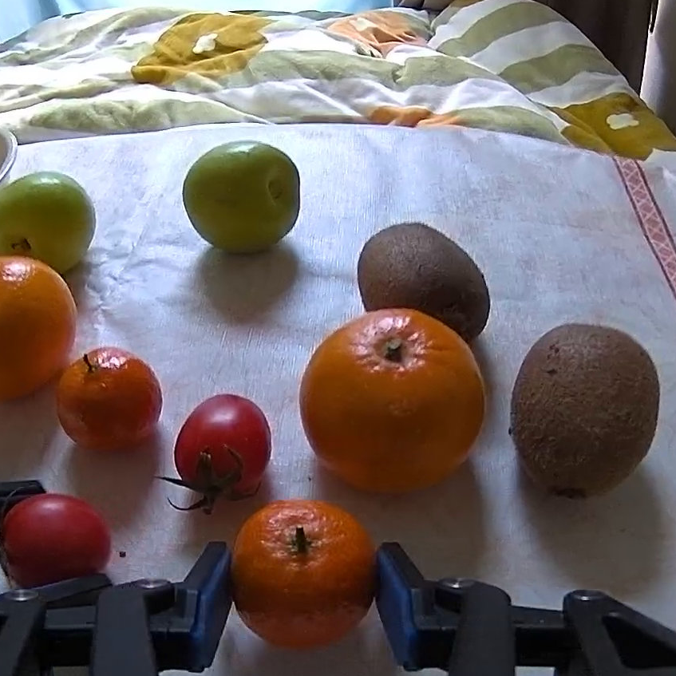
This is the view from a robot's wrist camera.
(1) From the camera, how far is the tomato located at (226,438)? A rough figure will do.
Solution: Relative to the camera, the tomato located at (226,438) sits at a depth of 18 cm.
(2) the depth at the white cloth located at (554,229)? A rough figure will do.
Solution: The distance between the lens and the white cloth located at (554,229) is 28 cm.
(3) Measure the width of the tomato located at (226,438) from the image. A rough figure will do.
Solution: The breadth of the tomato located at (226,438) is about 3 cm.
